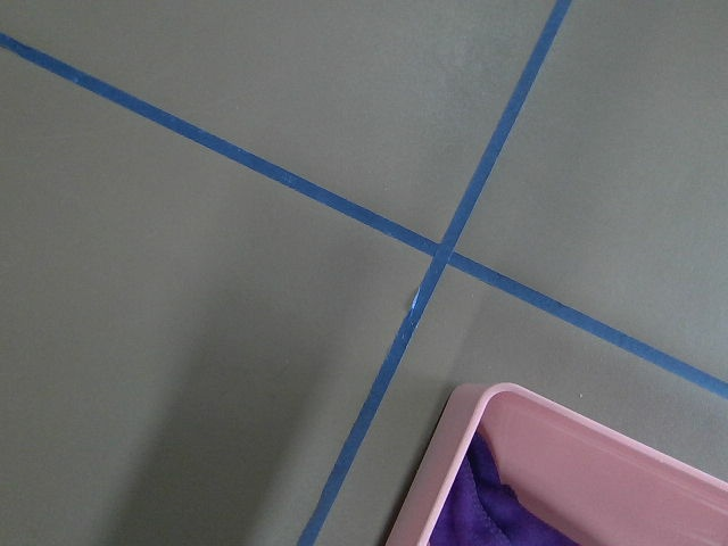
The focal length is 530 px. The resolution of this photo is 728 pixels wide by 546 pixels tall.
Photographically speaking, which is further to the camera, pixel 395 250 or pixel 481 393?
pixel 395 250

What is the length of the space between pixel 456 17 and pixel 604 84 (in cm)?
11.9

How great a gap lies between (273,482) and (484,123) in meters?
0.289

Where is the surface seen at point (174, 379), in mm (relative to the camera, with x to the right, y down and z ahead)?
(-129, 73, 355)

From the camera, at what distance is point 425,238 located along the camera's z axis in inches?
14.56

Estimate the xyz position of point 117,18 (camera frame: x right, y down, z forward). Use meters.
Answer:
(-0.179, -0.183, 0.379)

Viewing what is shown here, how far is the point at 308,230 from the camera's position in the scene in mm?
368

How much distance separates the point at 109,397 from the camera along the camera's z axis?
0.352m

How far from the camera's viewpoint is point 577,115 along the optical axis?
1.254 feet

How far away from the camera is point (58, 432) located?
348mm

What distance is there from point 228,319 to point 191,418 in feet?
0.229

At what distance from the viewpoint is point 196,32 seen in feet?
1.247

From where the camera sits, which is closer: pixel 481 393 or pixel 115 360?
pixel 481 393

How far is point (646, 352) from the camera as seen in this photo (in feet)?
1.202

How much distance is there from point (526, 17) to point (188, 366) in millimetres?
349

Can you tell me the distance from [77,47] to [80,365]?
0.742ft

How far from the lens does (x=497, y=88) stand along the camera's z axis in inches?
15.06

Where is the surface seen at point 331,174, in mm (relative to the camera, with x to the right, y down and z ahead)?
(-24, -68, 372)

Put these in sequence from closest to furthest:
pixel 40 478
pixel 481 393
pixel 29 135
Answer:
pixel 481 393 < pixel 40 478 < pixel 29 135

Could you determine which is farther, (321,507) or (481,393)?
(321,507)

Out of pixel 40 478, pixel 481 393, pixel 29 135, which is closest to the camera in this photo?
pixel 481 393

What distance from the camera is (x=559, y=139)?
0.380 m

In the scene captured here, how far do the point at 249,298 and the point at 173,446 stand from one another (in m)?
0.110
